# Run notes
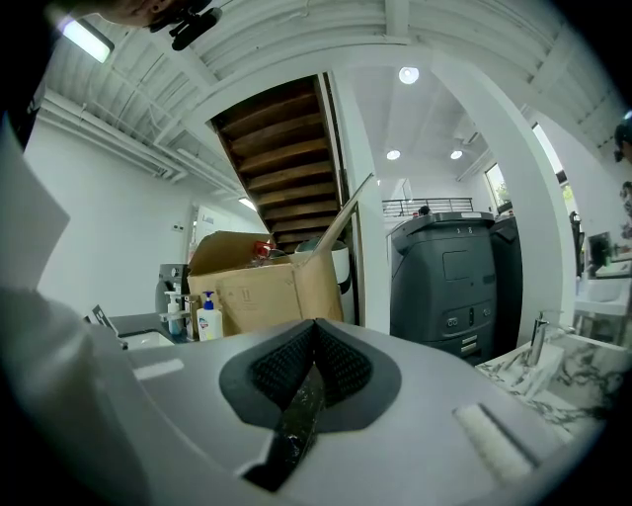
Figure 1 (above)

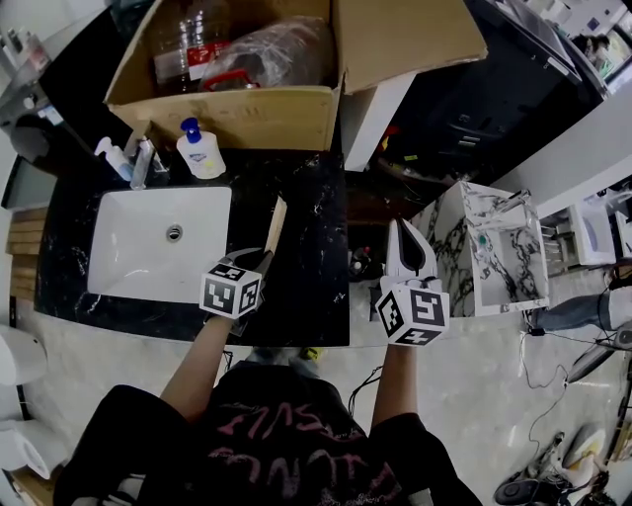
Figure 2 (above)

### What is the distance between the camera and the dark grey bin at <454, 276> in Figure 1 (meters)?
0.518

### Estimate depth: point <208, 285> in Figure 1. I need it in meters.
0.430

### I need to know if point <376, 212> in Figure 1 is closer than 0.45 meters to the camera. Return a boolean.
false

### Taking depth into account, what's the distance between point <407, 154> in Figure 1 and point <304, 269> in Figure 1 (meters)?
5.183

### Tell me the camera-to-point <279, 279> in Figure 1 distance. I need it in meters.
0.352

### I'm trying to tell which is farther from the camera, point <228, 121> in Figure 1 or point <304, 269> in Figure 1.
point <228, 121> in Figure 1

